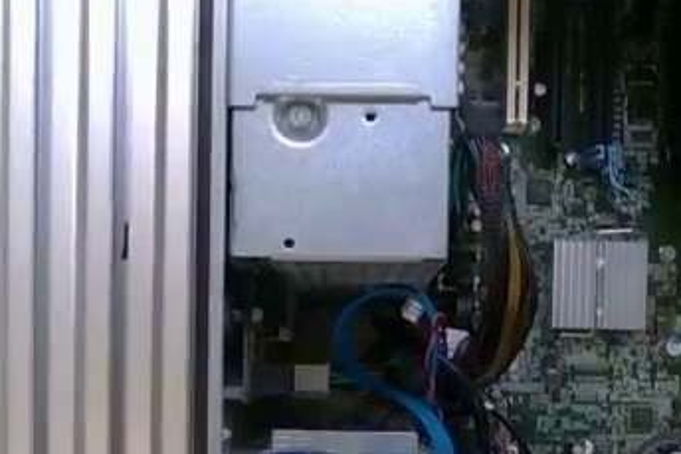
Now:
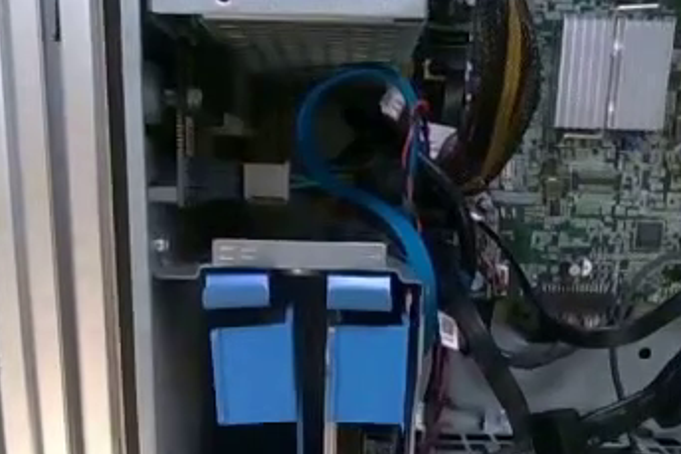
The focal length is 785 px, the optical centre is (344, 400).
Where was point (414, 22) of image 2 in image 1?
[438, 262]
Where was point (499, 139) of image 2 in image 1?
[506, 342]
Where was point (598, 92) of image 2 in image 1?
[587, 298]
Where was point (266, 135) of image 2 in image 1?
[305, 339]
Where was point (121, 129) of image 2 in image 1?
[205, 345]
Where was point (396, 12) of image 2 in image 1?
[424, 255]
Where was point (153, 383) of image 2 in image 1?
out of view
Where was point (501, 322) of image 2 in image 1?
out of view
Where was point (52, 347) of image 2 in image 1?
out of view
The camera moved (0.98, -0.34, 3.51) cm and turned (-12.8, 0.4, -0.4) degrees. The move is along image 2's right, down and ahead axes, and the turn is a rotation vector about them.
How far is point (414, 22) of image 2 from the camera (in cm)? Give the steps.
Same point in image 1: (438, 262)
Lens distortion: small
Without the rotation = (438, 262) rotated by (12.8, -0.4, 0.4) degrees = (440, 71)
Disparity in y = 71 − 22 = 49 px
Pixels from centre = 71 − 400 = -329 px
Depth = (focal length × move down − pixels from centre × move ahead) ÷ disparity = (785 × (-0.34) − (-329) × 3.51) ÷ 49 = (-266.9 − (-1154.79)) ÷ 49 = 887.89 ÷ 49 = 18.1 cm
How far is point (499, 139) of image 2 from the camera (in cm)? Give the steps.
Same point in image 1: (506, 342)
Lens distortion: small
Without the rotation = (506, 342) rotated by (12.8, -0.4, 0.4) degrees = (508, 161)
Disparity in y = 161 − 139 = 22 px
Pixels from centre = 161 − 400 = -239 px
Depth = (focal length × move down − pixels from centre × move ahead) ÷ disparity = (785 × (-0.34) − (-239) × 3.51) ÷ 22 = (-266.9 − (-838.89)) ÷ 22 = 571.99 ÷ 22 = 26.0 cm
